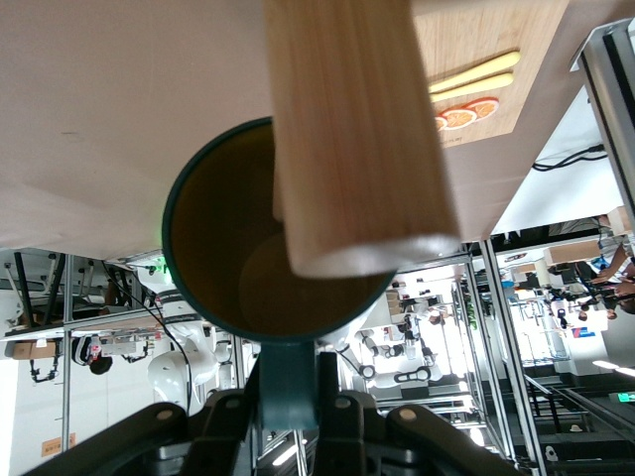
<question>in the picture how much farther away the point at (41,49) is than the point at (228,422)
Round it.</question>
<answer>0.26m</answer>
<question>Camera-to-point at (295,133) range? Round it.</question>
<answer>0.10m</answer>
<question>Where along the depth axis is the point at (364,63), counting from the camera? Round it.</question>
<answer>0.10m</answer>
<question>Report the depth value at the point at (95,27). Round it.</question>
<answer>0.35m</answer>
